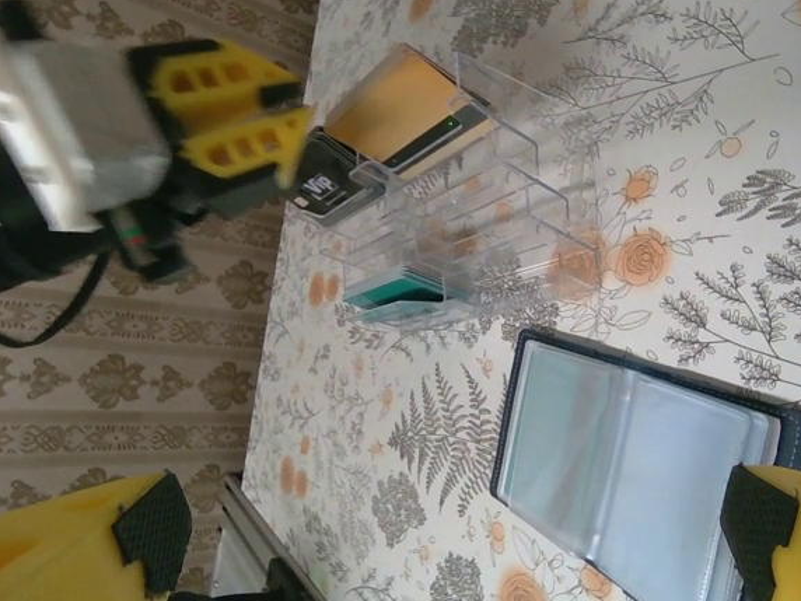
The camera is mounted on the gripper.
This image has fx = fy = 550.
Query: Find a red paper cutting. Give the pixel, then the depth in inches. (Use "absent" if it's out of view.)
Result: absent
